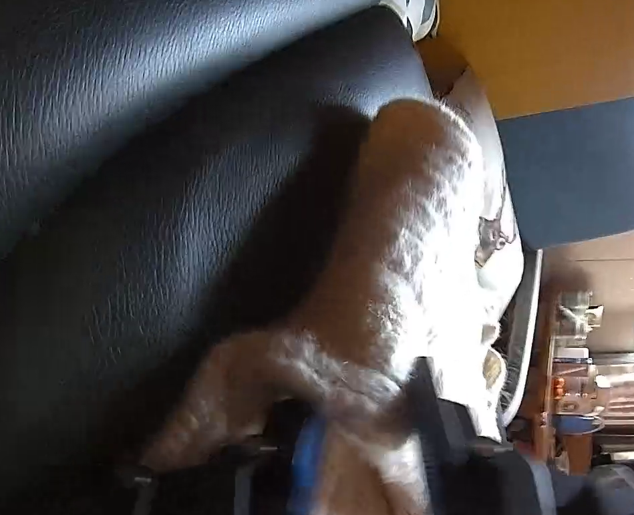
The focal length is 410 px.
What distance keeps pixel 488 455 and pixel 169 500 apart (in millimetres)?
63

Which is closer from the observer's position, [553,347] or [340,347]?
[340,347]

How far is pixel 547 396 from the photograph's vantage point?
1029 millimetres

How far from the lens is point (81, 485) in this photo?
7.4cm

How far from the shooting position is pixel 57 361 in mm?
76

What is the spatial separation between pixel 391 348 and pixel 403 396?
0.013m

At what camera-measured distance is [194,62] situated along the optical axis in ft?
0.348

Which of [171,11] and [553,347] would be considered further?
[553,347]

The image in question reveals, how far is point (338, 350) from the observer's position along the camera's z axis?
10.3 cm

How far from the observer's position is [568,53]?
602 millimetres

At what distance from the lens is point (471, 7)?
607 mm

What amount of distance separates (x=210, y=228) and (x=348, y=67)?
111 millimetres

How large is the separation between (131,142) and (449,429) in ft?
0.337

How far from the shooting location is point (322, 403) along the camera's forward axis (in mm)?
94

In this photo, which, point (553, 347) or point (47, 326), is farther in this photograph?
point (553, 347)

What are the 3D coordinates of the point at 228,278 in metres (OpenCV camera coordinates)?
(-0.025, 0.006, 0.117)

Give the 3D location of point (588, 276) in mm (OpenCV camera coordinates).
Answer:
(963, 72, 1238)

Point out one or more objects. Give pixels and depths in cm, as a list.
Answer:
- cluttered shelf (574, 367): 115.1 cm
